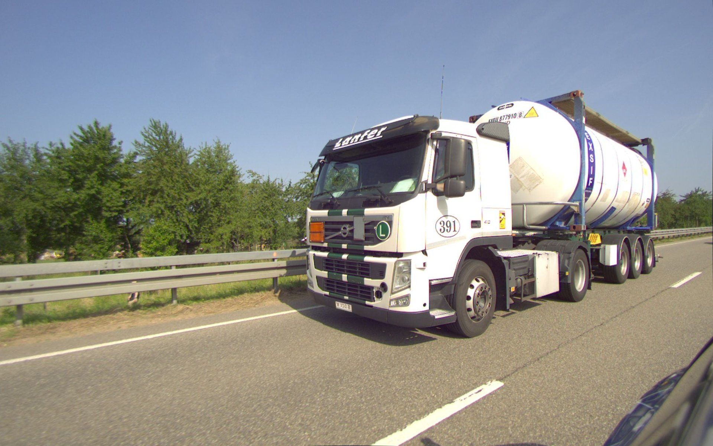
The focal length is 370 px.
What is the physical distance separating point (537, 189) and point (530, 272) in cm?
186

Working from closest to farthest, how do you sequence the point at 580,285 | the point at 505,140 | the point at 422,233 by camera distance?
the point at 422,233 < the point at 580,285 < the point at 505,140

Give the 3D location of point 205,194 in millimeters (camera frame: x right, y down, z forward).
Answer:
(-12750, -2026, 32179)

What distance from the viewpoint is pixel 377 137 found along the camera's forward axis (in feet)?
17.7

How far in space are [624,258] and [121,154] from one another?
36987 mm

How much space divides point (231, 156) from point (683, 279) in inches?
1377

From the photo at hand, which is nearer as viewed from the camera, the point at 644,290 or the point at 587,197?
the point at 587,197

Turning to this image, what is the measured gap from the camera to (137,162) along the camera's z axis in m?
32.4

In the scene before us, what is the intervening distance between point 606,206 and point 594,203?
96 cm

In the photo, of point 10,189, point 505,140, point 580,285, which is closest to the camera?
point 580,285

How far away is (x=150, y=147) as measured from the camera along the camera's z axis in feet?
106

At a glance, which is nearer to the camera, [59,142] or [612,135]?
[612,135]

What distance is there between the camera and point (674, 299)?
7.07 metres

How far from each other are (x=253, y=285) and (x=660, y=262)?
16591 mm

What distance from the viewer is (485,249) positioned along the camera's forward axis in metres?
5.47

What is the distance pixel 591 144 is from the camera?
7.43m

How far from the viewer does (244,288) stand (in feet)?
57.6

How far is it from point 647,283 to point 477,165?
24.4 feet

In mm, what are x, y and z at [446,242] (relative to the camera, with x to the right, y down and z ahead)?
(1142, 272, 4426)

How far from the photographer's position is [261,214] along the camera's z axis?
32.5m

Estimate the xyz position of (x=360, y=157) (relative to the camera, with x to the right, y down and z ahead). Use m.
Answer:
(0.14, -1.00, 6.22)

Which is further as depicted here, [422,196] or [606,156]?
[606,156]

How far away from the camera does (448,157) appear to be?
16.4 ft
